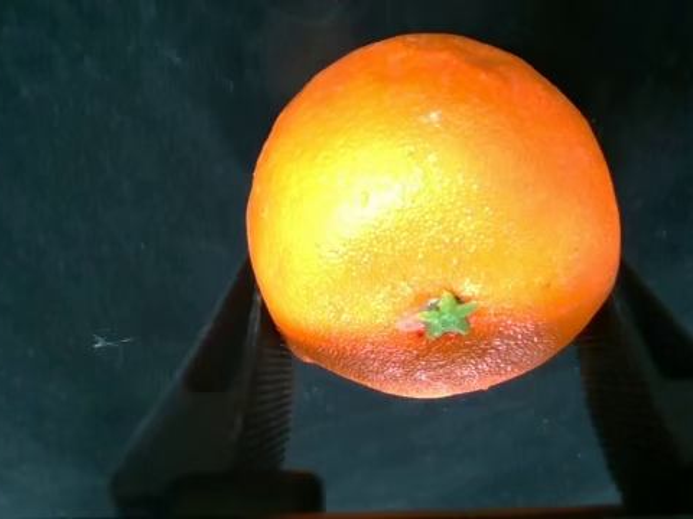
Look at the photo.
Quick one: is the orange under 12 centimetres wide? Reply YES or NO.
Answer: YES.
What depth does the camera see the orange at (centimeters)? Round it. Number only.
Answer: 7
